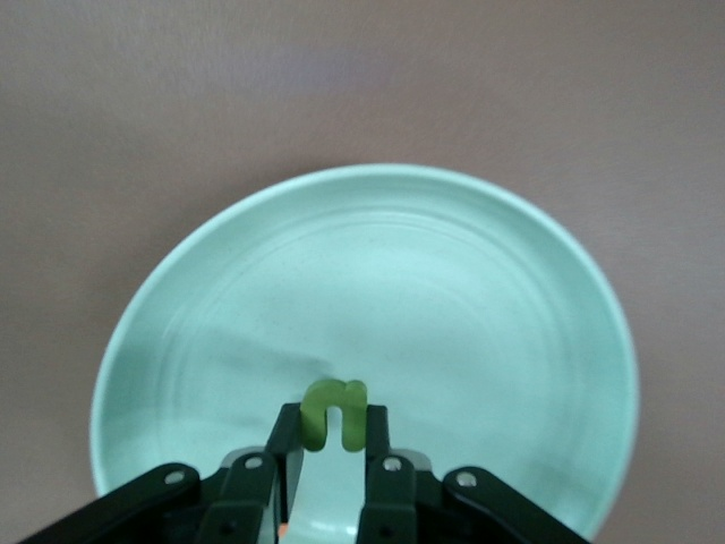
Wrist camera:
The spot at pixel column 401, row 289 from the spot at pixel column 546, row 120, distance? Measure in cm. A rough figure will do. It comes to 9 cm.
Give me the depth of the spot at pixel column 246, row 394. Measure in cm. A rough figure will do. It's about 17 cm away.
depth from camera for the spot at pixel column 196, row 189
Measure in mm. 158 mm, roughly.
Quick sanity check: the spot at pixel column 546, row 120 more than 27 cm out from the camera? Nope.
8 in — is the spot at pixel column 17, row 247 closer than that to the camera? Yep.
